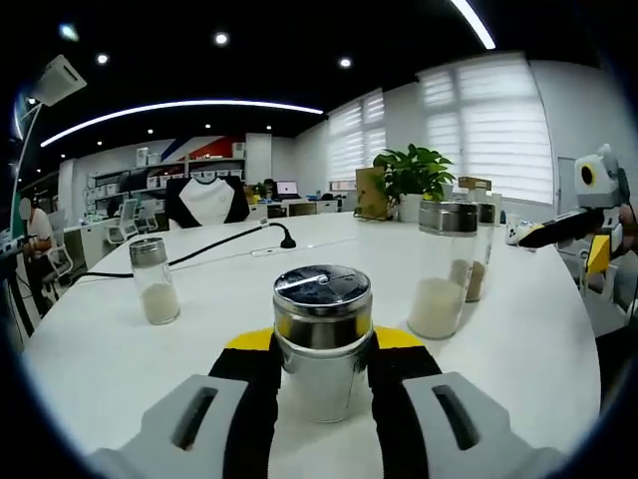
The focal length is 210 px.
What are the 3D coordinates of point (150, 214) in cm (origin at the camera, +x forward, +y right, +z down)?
(296.7, -340.1, -44.5)

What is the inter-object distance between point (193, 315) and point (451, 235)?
26.5 cm

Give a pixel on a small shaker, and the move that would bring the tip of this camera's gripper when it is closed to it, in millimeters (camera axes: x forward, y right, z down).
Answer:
[155, 279], offset (32, -171, -7)

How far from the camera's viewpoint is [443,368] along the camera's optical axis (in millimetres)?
119

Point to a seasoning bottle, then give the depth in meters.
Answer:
[322, 339], 0.072 meters

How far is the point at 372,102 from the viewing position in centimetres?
295.1

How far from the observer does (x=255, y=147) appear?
4.715 meters

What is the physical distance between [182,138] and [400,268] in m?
5.634

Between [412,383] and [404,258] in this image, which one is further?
[404,258]

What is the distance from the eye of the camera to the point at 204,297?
233mm

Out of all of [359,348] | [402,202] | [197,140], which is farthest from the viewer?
[197,140]

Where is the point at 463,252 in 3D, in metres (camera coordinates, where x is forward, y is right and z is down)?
(0.136, 0.106, 0.012)

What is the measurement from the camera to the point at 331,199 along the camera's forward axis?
11.837ft

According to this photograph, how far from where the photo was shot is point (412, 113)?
2.359 metres

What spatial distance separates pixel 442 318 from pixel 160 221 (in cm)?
461.3

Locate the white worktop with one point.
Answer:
[120,370]

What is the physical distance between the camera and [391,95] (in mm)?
2565

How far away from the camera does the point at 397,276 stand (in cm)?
30.6

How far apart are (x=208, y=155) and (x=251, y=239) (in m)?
4.919

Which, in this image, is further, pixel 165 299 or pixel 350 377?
pixel 165 299
